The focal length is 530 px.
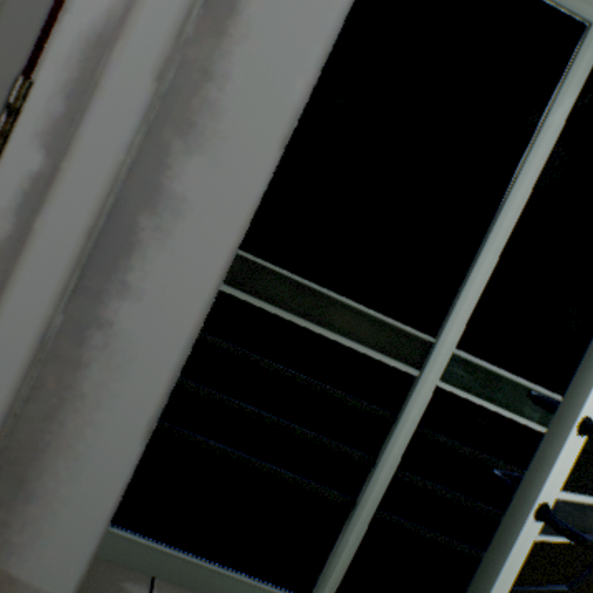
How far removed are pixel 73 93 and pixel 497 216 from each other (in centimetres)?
136

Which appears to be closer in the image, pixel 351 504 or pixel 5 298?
pixel 5 298

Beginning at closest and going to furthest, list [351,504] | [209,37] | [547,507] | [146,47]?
[146,47]
[209,37]
[547,507]
[351,504]

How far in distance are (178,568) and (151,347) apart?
1331 mm

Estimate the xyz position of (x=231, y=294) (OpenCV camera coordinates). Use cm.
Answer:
(-19, -2, 152)

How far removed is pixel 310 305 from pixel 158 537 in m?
0.82

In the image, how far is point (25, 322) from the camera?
486 mm

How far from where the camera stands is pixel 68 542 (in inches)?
22.5

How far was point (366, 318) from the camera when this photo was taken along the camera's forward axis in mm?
1589

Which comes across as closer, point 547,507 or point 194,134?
point 194,134

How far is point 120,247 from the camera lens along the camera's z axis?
20.3 inches

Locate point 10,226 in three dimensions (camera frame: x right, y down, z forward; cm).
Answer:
(-28, -7, 50)

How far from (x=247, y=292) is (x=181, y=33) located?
109 cm

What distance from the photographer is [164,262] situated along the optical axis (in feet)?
1.73

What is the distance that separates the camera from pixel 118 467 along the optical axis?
1.84ft

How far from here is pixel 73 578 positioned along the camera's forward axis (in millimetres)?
579

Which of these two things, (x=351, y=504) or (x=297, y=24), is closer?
(x=297, y=24)

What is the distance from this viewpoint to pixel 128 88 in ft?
1.50

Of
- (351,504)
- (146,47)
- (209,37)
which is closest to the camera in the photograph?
(146,47)

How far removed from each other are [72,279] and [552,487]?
1216 mm

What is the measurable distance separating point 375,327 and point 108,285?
1157 mm

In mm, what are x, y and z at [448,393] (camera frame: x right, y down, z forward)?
(451, 279, 1685)

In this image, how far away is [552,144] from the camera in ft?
5.08
